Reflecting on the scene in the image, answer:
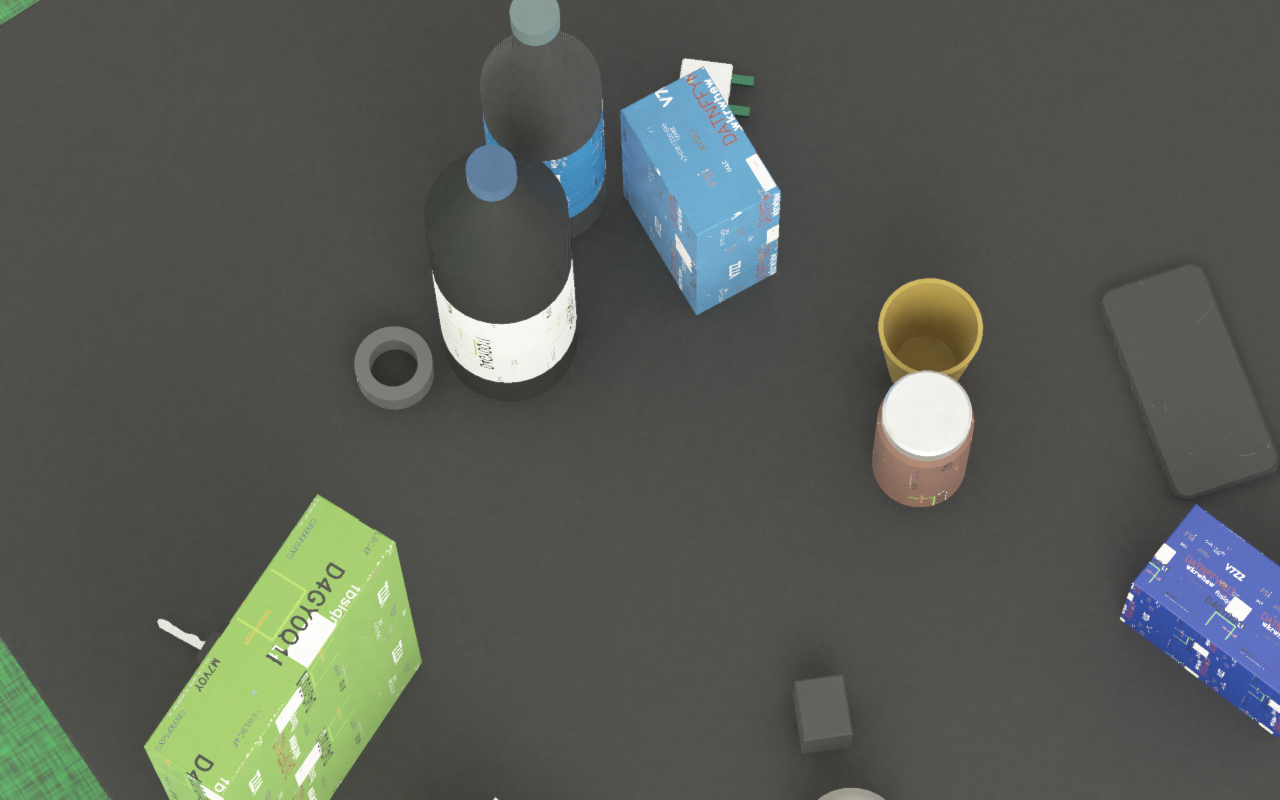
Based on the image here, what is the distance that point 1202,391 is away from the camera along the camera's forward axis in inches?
115.21

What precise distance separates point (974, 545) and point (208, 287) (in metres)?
0.532

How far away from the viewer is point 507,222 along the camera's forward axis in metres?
2.685

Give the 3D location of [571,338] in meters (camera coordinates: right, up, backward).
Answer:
(-0.044, 0.040, -2.903)

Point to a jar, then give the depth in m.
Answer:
(922, 439), 2.810 m

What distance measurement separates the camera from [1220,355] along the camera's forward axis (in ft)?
9.626

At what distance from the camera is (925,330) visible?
293.7 centimetres

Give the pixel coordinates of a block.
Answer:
(822, 713)

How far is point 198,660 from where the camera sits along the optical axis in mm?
2882

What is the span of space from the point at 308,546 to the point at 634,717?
13.28 inches

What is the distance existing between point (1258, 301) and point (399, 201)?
571 millimetres

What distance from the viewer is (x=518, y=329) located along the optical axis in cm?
280.4

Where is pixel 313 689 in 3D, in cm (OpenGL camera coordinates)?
(-19.2, -17.0, -263.8)

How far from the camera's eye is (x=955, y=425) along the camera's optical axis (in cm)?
281.2

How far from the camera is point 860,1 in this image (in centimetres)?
302.3

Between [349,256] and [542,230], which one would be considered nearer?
[542,230]

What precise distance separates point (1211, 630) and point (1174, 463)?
155 mm
